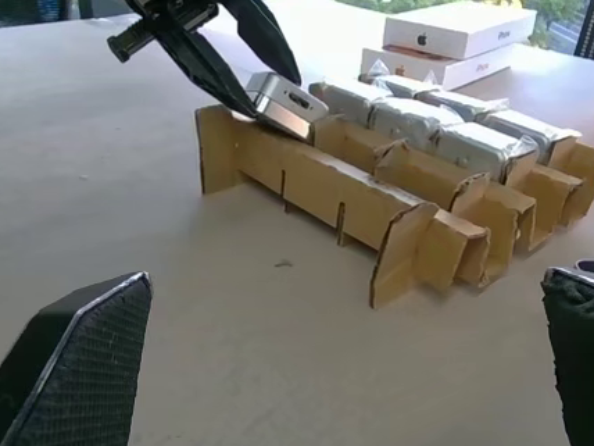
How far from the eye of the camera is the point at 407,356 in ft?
0.690

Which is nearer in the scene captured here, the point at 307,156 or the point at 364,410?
the point at 364,410

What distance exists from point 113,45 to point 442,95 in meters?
0.191

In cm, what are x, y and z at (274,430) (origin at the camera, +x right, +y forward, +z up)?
(-0.7, 17.7, -6.8)

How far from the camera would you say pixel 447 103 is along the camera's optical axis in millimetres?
328

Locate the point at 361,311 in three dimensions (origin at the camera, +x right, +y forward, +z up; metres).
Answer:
(0.028, 0.233, -0.038)

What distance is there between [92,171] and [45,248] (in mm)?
83

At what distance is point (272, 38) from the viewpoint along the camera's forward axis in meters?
0.307

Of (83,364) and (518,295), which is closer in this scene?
(83,364)

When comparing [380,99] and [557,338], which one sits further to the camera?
[380,99]

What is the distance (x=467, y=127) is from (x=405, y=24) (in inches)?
9.55

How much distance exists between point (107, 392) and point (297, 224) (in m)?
0.220

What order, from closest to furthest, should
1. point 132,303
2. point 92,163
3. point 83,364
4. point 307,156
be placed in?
point 83,364, point 132,303, point 307,156, point 92,163

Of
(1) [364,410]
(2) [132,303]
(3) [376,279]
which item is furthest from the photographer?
(3) [376,279]

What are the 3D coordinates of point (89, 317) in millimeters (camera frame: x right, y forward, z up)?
(-28, 75, -13)

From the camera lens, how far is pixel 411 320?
23.0 cm

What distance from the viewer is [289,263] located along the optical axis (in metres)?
0.263

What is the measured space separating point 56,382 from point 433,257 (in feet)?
0.644

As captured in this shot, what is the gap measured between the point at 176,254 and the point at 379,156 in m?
0.112

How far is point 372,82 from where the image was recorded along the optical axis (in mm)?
373

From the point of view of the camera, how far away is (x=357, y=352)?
21.1 cm

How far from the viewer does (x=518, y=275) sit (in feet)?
0.859

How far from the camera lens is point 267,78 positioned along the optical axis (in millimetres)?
292
